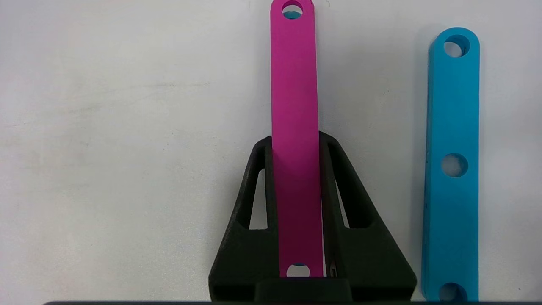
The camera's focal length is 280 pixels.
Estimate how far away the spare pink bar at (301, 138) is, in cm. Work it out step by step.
True span ~ 2.0 cm
Edges: (271, 140), (318, 137)
Span in the image = sqrt((318 - 271)**2 + (140 - 137)**2) = 47 px
Depth = focal length * true span / span in the image = 280 * 2.0 / 47 = 11.9 cm
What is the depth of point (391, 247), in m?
0.078
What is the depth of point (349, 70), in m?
0.129
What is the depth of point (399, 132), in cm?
12.3
